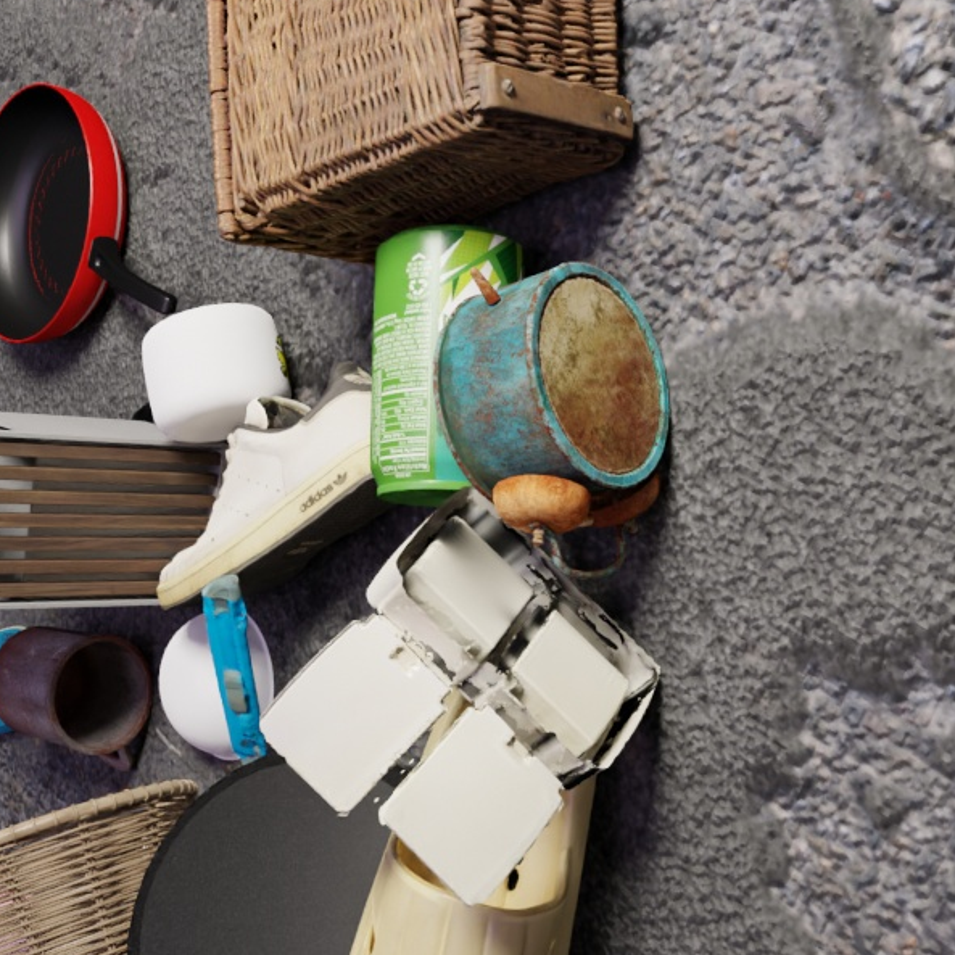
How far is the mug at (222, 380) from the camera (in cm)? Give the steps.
Edges: (144, 380), (289, 380)
Actual span parallel to the image plane ≈ 9.8 cm
Apparent span = 289 - 144 = 145 px
Focal length ≈ 1480 px
Distance from the camera = focal length * actual span / apparent span = 1480 * 9.8 / 145 = 100.0 cm
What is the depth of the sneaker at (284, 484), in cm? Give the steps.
Edges: (367, 372), (162, 606)
Actual span parallel to the image plane ≈ 19.9 cm
Apparent span = sqrt((367 - 162)^2 + (606 - 372)^2) = 311 px
Distance from the camera = focal length * actual span / apparent span = 1480 * 19.9 / 311 = 94.7 cm
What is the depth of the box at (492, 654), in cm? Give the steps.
Edges: (561, 574), (340, 816)
Actual span parallel to the image plane ≈ 16.0 cm
Apparent span = sqrt((561 - 340)^2 + (816 - 574)^2) = 328 px
Distance from the camera = focal length * actual span / apparent span = 1480 * 16.0 / 328 = 72.2 cm
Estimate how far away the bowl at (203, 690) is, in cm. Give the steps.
Edges: (204, 615), (204, 753)
Actual span parallel to the image plane ≈ 9.7 cm
Apparent span = 753 - 615 = 138 px
Distance from the camera = focal length * actual span / apparent span = 1480 * 9.7 / 138 = 104.0 cm
